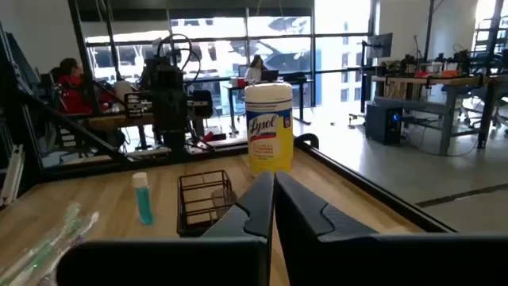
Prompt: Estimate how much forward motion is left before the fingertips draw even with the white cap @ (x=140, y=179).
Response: 29.3 cm

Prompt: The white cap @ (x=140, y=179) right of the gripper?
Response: no

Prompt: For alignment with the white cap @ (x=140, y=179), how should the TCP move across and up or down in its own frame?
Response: left: 20.4 cm, then down: 16.2 cm

